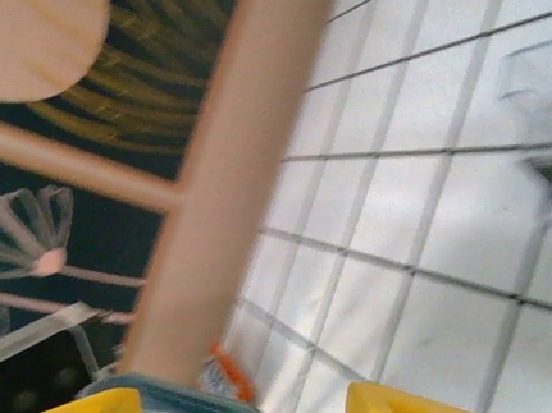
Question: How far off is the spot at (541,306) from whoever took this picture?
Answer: 30.7 cm

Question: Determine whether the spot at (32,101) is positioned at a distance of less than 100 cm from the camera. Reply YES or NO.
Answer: YES

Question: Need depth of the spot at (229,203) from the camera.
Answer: 74.4 cm

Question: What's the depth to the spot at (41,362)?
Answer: 19.4 cm

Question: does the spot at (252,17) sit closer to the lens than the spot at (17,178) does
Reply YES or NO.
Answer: NO

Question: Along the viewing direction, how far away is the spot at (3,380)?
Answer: 18.5 cm

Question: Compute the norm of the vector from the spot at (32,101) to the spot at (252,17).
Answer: 33.4 cm

